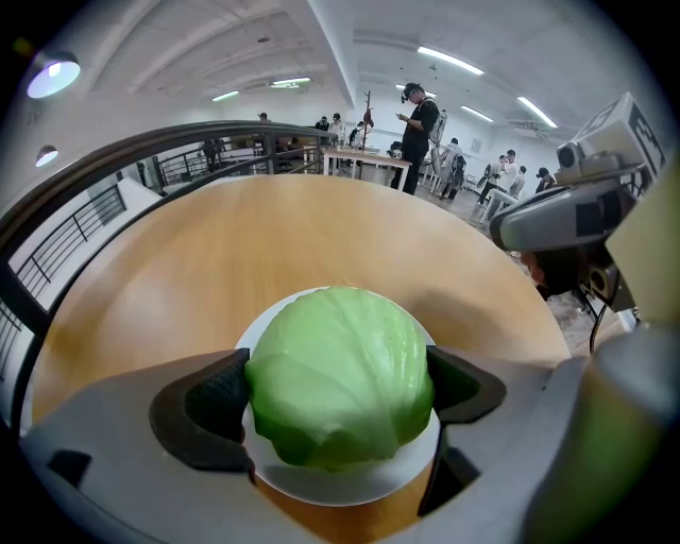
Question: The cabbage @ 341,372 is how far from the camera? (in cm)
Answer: About 5.6cm.

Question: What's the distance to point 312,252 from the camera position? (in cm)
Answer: About 19.2cm.

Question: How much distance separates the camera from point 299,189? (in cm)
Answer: About 36.8cm.

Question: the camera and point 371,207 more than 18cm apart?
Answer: Yep.

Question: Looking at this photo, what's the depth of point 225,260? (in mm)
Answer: About 170mm.

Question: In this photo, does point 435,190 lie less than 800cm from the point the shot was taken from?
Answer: Yep.

